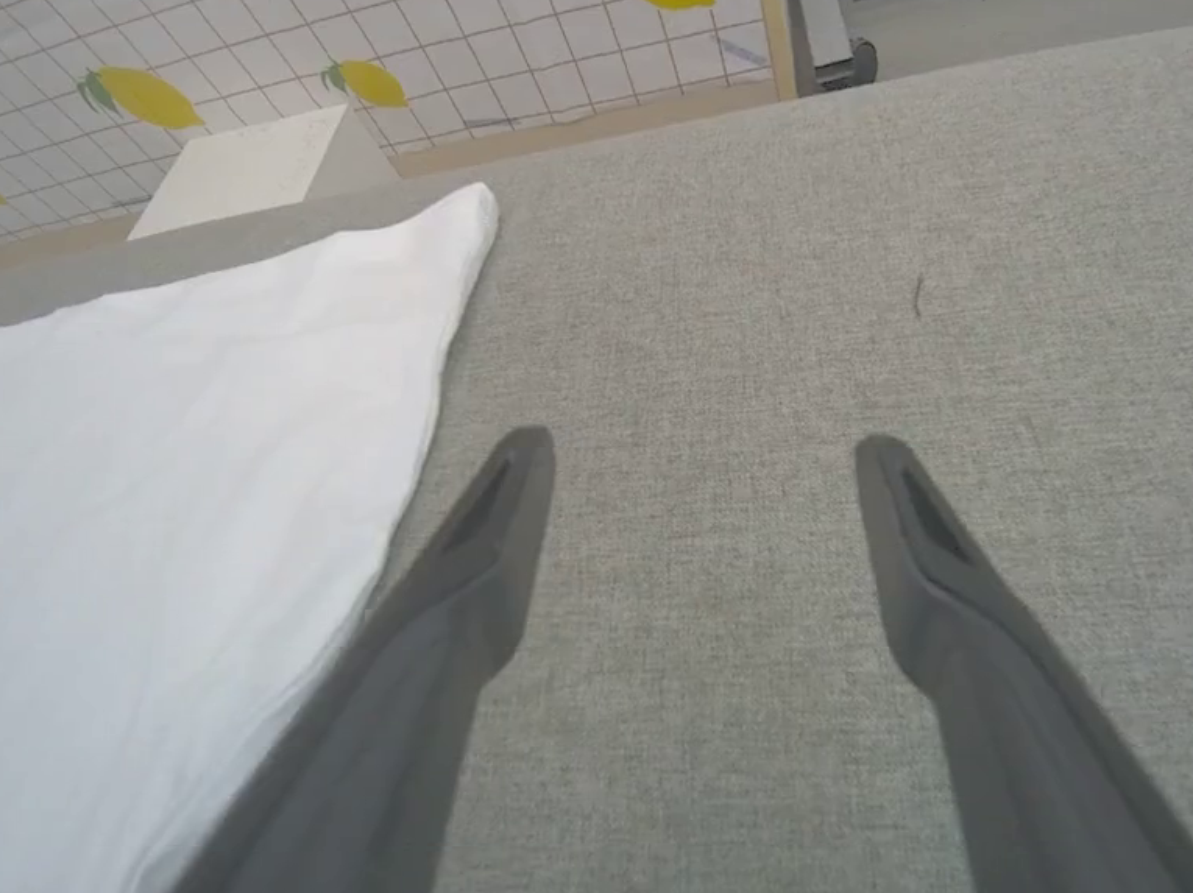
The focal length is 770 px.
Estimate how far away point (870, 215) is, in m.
0.241
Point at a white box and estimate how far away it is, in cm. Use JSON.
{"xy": [256, 169], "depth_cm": 82.6}
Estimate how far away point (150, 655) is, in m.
0.200
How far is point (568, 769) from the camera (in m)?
0.160
